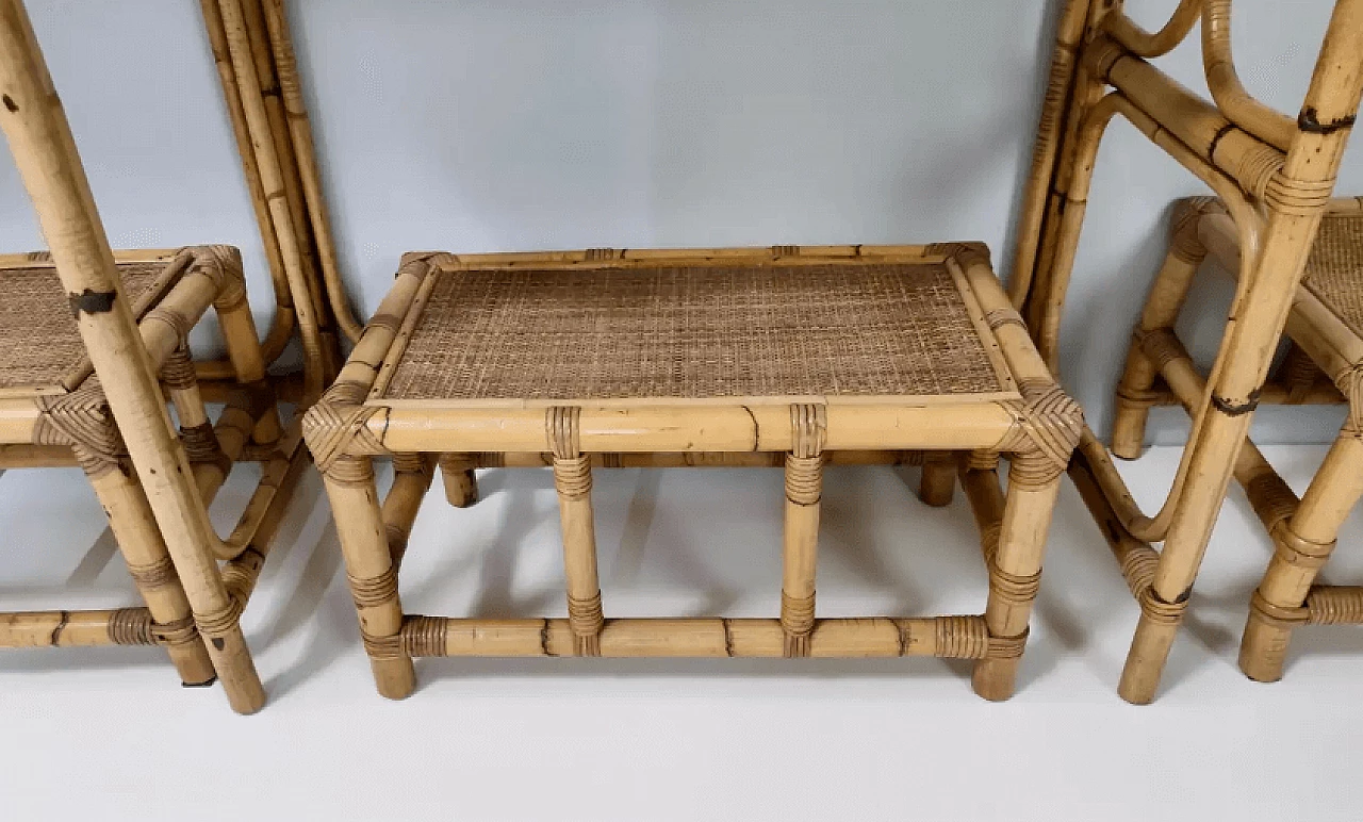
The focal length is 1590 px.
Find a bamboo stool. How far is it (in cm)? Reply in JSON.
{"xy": [702, 404], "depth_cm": 120.4}
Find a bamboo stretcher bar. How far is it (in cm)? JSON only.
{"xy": [691, 431], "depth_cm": 119.3}
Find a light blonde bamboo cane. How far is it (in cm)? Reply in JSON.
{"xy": [701, 637], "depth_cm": 131.6}
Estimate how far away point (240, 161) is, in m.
1.484
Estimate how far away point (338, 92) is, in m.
1.444
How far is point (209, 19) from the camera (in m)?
1.379
